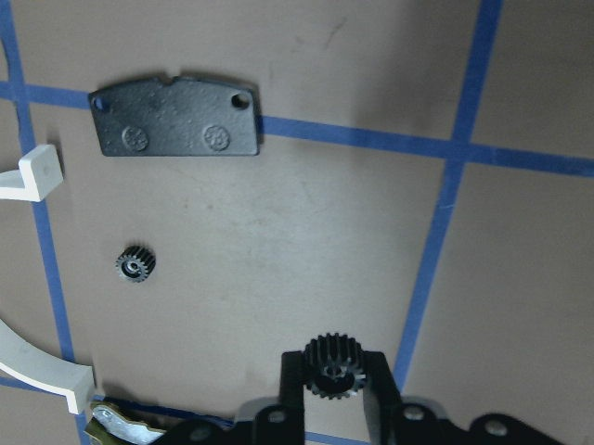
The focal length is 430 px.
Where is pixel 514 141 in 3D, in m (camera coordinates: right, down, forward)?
(0.109, -0.042, 0.219)

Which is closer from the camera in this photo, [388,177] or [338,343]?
[338,343]

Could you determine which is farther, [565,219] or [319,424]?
[565,219]

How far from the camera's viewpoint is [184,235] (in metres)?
0.265

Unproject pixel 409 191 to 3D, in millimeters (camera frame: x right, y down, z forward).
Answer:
(61, -18, 237)

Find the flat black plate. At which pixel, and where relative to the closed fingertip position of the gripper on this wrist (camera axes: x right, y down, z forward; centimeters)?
(176, 116), offset (-7.6, -11.3, 6.2)

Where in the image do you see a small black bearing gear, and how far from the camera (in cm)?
[332,360], 14.5 cm

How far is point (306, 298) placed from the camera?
0.904 ft

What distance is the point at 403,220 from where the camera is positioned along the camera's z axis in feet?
0.802

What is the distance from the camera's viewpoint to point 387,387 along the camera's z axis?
0.128 metres

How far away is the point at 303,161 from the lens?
0.236 m

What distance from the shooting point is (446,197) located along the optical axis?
9.27 inches

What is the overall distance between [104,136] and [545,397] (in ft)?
1.056

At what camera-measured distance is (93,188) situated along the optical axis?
10.15 inches

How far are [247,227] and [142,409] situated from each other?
7.52 inches

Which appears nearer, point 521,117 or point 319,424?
point 319,424

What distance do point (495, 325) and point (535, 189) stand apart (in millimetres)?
92

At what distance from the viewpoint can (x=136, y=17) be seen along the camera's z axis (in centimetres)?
21.3

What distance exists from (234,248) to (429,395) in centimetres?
17.1
